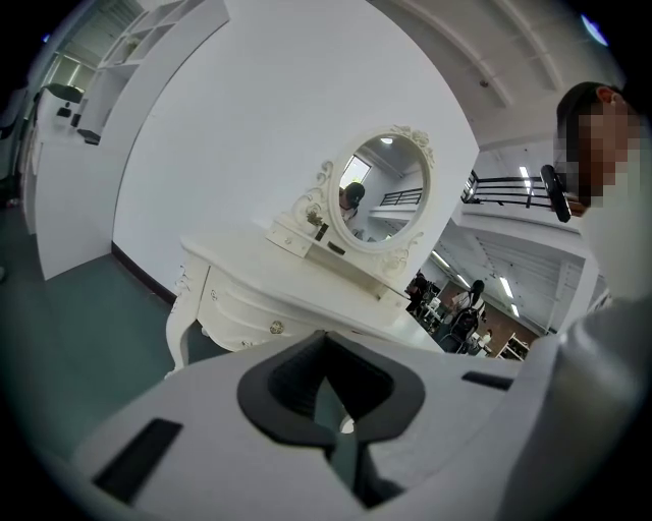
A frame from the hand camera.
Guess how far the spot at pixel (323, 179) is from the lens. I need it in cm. 63.1 centimeters.
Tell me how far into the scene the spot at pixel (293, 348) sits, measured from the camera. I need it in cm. 8.1 centimeters.
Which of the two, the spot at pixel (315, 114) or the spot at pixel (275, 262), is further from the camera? The spot at pixel (315, 114).
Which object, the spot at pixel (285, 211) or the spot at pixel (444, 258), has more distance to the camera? The spot at pixel (444, 258).
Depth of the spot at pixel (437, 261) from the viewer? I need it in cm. 430.6 centimeters.
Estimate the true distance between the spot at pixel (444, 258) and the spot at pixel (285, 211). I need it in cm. 524.8 centimeters.
